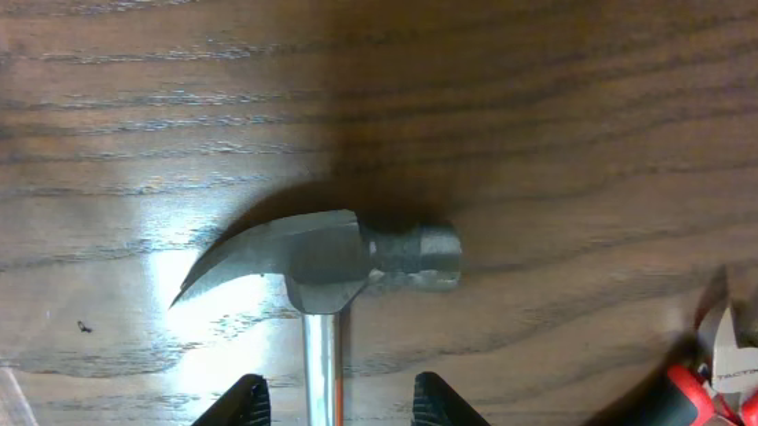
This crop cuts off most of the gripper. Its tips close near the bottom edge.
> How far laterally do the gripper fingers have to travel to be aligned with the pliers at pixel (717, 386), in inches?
Right by 4.0 inches.
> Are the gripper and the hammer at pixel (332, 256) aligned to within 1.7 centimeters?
Nope.
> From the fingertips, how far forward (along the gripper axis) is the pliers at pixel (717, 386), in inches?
0.7 inches.
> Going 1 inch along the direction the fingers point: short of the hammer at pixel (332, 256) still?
Nope.
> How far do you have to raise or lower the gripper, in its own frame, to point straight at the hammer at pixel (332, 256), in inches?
Up by 1.2 inches.
